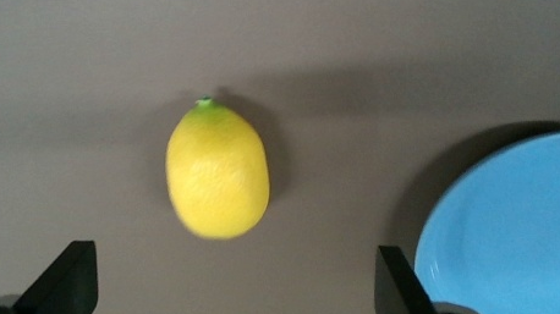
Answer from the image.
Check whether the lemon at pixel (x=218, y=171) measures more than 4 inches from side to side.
nope
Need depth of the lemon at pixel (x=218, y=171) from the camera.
10.6 inches
